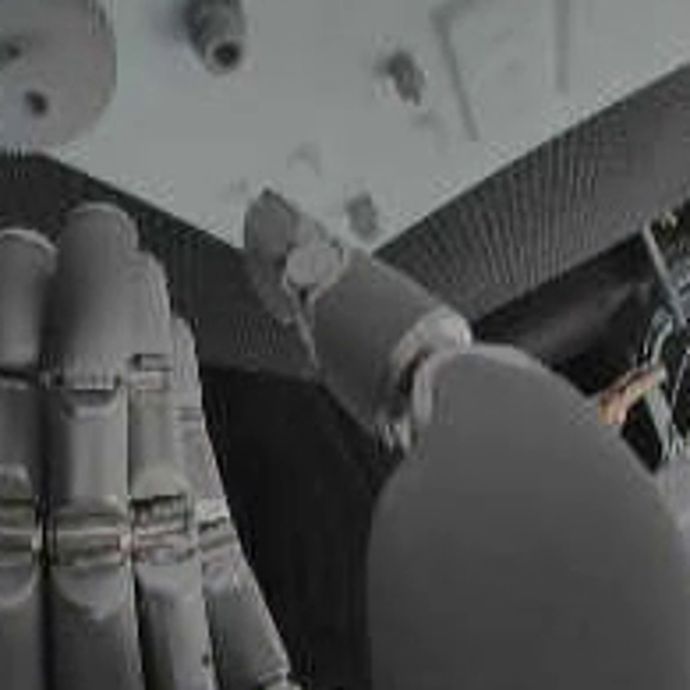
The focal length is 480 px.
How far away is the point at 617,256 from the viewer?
119.8 cm

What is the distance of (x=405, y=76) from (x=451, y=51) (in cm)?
2.8

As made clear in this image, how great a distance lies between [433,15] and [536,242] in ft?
1.250

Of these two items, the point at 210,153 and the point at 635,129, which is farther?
the point at 635,129

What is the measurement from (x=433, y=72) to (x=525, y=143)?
129 millimetres

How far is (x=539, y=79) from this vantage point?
264mm

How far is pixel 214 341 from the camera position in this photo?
0.437 meters

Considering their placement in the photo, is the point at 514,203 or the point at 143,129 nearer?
the point at 143,129

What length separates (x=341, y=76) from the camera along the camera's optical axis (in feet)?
0.715

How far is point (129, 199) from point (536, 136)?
0.905ft

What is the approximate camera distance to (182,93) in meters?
0.189

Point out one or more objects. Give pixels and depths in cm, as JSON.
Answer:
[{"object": "grey gear", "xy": [15, 47], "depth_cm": 11.9}, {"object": "small round peg", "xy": [214, 23], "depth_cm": 15.0}]

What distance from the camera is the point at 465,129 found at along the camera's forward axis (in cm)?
29.3

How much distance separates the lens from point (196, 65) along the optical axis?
0.589 ft

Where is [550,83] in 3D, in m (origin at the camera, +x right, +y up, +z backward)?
(0.127, 0.131, -0.269)

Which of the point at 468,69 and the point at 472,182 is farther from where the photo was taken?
the point at 472,182

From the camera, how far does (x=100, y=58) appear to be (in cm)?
14.2

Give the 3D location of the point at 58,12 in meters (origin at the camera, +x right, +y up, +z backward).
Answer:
(-0.087, 0.087, -0.121)
